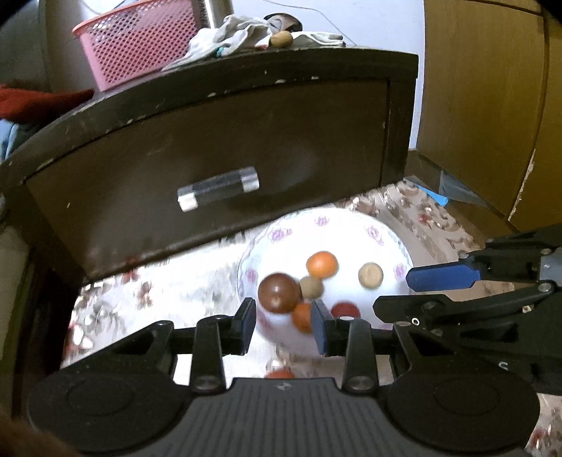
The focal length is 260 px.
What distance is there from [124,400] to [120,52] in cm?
47.9

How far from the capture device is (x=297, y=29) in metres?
0.320

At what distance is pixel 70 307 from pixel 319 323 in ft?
1.199

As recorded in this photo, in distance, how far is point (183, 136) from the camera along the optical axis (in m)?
0.236

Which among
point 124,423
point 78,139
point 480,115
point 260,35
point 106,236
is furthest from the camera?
point 480,115

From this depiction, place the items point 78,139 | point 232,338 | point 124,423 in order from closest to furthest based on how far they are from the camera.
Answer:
point 124,423 < point 232,338 < point 78,139

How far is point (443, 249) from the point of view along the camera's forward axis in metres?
0.289

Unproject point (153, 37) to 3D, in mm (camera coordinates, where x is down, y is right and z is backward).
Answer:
(-337, -212, -289)

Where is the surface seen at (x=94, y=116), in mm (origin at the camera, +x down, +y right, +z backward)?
(-121, -181, -181)

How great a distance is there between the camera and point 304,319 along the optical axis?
22.9 centimetres

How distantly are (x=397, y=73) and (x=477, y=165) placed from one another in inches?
22.14

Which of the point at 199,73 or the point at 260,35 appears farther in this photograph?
the point at 260,35

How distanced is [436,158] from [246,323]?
91.2 centimetres

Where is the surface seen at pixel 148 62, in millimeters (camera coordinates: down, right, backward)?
(-301, -224, -315)

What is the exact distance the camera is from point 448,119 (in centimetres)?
64.0

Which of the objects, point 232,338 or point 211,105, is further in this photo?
point 211,105

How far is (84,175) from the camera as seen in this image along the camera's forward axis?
21.6cm

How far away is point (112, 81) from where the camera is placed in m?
0.309

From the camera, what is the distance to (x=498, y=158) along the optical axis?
20.05 inches

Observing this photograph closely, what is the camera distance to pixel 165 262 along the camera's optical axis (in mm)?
318

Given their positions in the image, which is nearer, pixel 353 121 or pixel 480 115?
pixel 353 121

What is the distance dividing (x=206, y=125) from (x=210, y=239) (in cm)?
14.9

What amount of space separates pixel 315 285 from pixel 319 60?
234 millimetres
